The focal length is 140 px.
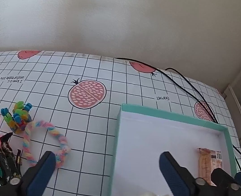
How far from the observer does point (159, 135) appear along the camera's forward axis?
206 millimetres

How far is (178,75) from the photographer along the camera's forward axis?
0.34 metres

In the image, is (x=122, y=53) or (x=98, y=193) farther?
(x=122, y=53)

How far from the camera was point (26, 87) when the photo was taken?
8.64 inches

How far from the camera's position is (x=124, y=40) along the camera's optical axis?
35.9 cm

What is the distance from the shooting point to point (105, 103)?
0.758ft

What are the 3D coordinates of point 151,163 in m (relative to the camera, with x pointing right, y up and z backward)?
(0.046, -0.090, -0.175)

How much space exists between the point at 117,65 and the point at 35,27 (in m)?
0.28

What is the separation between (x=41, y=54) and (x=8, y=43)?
213 millimetres

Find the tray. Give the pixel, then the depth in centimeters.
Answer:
(172, 116), 21.2 centimeters

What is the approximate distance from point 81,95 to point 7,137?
14.1cm

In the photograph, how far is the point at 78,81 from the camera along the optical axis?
9.89 inches

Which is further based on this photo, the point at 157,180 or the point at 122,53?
the point at 122,53

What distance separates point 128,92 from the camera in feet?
0.85

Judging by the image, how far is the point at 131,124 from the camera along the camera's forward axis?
8.19 inches

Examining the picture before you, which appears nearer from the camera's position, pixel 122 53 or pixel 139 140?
pixel 139 140

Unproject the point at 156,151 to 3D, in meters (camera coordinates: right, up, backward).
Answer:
(0.054, -0.077, -0.188)

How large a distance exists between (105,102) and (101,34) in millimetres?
216
